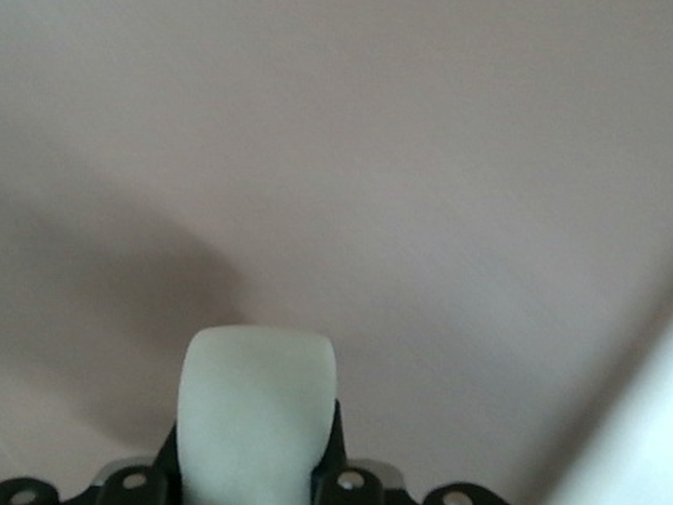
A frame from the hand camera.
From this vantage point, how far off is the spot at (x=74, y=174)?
0.173 m
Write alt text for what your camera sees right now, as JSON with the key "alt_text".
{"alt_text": "A blurry close view of a plain greyish surface with a soft shadow on the left, a bright area in the lower right corner, and part of a gripper at the bottom edge."}
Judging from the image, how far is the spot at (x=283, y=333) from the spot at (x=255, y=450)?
0.027 m
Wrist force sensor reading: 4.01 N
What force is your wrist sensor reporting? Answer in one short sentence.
My wrist force sensor reads 4.01 N.
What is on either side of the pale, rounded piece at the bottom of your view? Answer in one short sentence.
Black parts with round fasteners are on both sides of it.
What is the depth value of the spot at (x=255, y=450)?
0.121 m
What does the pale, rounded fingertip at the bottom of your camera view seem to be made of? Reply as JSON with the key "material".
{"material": "soft rubber or silicone, by the look of it"}
